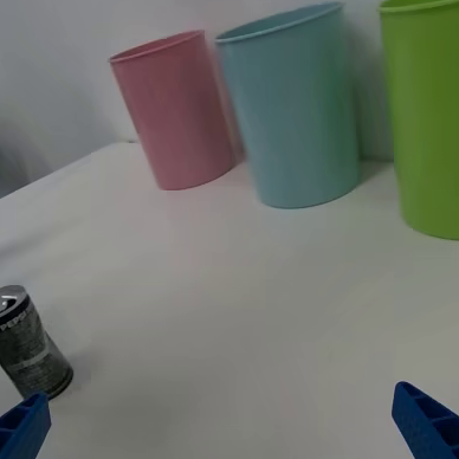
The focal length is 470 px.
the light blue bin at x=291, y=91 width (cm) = 14.1
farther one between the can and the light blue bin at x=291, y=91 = light blue bin
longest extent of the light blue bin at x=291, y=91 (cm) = 26.6
